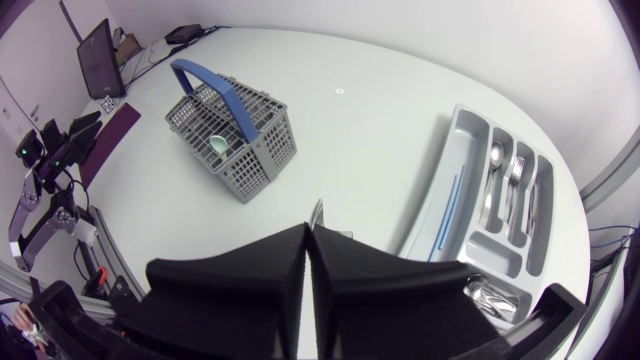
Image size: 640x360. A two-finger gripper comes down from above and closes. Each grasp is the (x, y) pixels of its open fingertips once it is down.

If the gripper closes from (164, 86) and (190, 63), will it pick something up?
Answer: No

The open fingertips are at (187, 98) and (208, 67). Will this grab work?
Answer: Yes

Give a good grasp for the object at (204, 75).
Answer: [[179, 92], [210, 66]]

